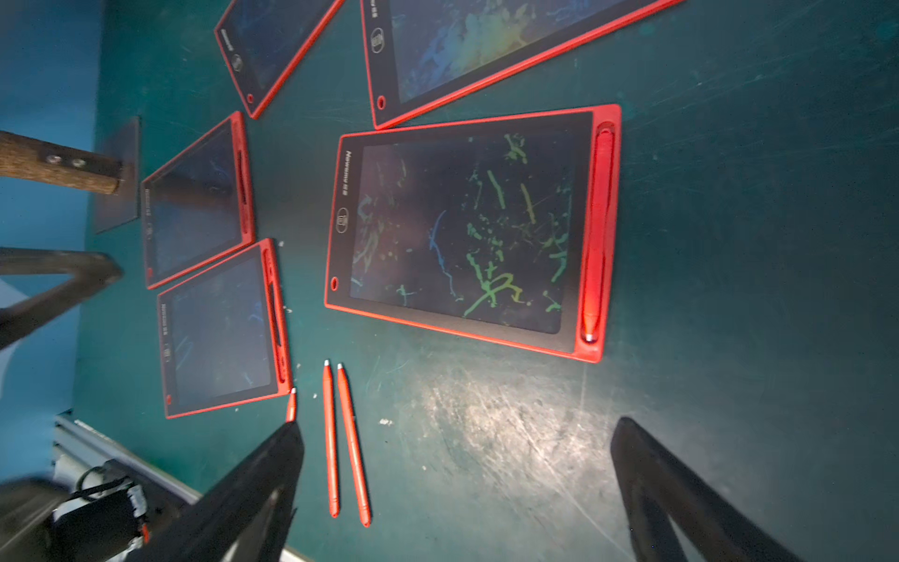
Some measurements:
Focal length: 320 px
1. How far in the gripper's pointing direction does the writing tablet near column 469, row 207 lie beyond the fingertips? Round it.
Roughly 6 inches ahead of the tips.
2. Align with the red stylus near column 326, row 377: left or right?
My answer: left.
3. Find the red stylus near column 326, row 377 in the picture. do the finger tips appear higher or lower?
In the picture, the finger tips appear lower than the red stylus near column 326, row 377.
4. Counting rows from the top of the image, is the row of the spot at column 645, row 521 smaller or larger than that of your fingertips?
The row number is larger for the spot at column 645, row 521.
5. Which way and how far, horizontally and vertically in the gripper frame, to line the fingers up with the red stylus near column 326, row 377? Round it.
Go 4 inches to the left and 5 inches down.
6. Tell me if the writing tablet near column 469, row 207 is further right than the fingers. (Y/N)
Y
